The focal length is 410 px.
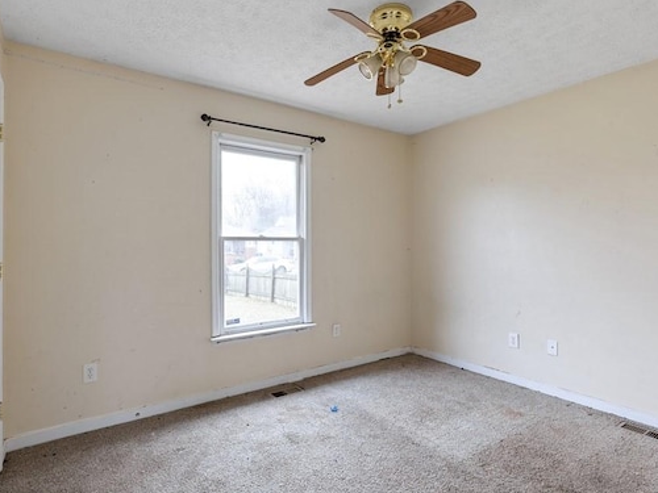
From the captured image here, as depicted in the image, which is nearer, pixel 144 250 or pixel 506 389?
pixel 144 250

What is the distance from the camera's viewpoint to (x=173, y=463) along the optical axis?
2314 mm

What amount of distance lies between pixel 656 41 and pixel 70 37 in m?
3.52

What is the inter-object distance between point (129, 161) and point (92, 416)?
1.73m

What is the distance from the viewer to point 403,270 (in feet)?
15.0

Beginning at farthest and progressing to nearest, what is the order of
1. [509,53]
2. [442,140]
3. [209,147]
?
[442,140]
[209,147]
[509,53]

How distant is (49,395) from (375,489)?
80.6 inches

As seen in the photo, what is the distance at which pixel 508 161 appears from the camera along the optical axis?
11.9 ft

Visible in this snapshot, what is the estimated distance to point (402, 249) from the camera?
4.55 meters

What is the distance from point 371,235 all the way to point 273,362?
5.32ft

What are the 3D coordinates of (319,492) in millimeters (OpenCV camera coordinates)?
(-52, 1240, 2090)

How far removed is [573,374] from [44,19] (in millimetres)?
4257

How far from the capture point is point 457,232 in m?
4.11

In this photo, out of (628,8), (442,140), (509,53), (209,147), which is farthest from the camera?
(442,140)

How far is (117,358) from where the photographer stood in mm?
2765

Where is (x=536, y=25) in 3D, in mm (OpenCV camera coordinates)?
(1160, -1242, 2289)

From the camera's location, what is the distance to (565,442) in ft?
8.60

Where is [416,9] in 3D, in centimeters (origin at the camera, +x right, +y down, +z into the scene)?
(46, -125, 213)

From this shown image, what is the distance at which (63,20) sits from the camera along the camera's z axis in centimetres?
215

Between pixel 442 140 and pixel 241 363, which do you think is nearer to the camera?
pixel 241 363

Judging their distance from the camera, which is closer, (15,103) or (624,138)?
(15,103)

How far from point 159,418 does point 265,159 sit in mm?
2188

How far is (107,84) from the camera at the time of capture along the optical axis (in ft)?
8.83
